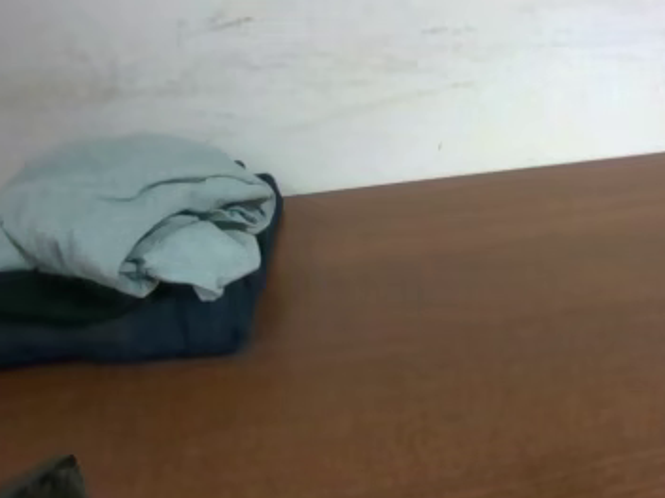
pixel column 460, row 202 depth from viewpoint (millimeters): 576
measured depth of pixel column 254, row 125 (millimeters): 607
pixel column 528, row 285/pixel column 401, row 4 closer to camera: pixel column 528, row 285
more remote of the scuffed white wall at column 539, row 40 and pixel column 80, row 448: scuffed white wall at column 539, row 40
